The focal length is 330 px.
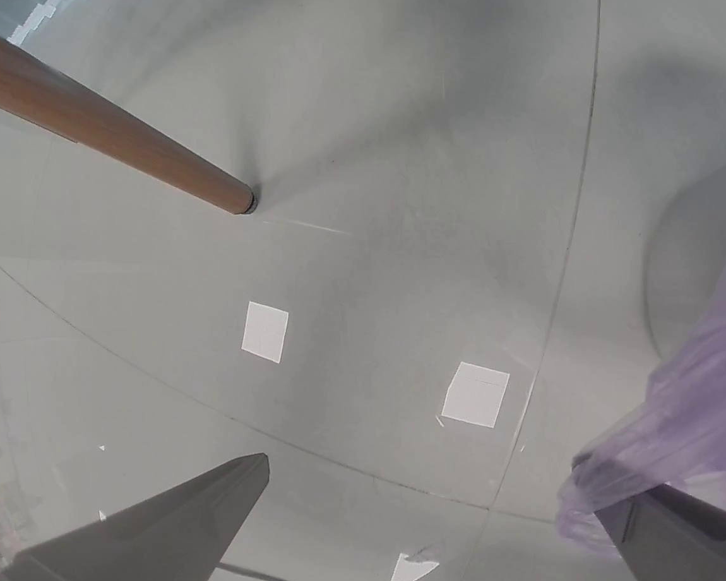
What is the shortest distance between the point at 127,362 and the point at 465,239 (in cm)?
41.2

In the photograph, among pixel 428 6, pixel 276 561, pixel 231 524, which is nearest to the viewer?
pixel 231 524

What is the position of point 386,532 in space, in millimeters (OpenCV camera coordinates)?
(15, 222, 256)

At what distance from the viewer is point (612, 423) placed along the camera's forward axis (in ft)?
0.658

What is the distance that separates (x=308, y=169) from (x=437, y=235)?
0.412 feet

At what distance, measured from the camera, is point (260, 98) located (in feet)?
0.956

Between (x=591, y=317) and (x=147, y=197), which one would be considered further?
(x=147, y=197)

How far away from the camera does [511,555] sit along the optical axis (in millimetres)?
219

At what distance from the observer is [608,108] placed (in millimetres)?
197

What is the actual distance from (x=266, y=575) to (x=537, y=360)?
387 mm

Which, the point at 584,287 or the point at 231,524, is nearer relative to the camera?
the point at 231,524

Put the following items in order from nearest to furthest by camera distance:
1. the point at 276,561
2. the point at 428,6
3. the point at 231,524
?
the point at 231,524 < the point at 428,6 < the point at 276,561

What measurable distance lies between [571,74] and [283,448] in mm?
416

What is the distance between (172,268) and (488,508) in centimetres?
38.0

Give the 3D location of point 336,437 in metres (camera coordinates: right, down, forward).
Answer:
(-0.026, 0.127, 0.270)

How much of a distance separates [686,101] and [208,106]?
463 millimetres

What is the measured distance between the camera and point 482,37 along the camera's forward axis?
0.227m

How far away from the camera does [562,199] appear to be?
21.2 cm

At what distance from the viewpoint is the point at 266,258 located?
289mm

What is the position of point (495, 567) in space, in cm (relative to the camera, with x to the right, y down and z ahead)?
(11.2, 25.4, 22.3)

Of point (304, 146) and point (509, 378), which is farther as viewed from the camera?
point (304, 146)

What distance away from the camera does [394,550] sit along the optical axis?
0.832 ft

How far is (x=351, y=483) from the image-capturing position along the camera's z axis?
10.48 inches
